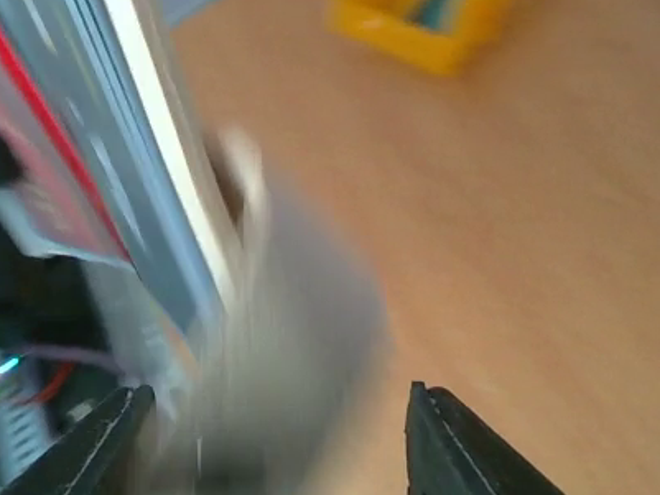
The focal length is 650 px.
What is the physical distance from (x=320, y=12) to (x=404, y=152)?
0.574ft

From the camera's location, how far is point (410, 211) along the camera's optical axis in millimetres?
507

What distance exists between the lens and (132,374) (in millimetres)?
532

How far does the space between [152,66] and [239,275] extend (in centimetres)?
3.9

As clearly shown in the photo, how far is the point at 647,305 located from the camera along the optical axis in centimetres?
43.9

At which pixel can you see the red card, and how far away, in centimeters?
(2, 89), 15.0 centimeters

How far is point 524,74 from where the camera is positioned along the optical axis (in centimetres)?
51.4

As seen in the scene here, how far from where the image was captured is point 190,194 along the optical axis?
114 mm

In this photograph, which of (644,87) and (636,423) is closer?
(636,423)

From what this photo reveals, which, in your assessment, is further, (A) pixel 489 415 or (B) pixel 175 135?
(A) pixel 489 415

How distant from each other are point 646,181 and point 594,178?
0.032 meters

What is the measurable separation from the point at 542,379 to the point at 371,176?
0.641 feet

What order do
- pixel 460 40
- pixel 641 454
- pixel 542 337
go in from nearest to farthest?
pixel 641 454 < pixel 542 337 < pixel 460 40

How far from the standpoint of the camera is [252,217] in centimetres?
11.9

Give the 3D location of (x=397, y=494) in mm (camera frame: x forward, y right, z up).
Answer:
(446, 44, -162)

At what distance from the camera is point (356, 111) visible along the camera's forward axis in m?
0.549

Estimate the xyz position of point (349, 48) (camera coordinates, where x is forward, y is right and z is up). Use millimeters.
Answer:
(571, 18, 179)

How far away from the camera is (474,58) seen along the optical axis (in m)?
0.532
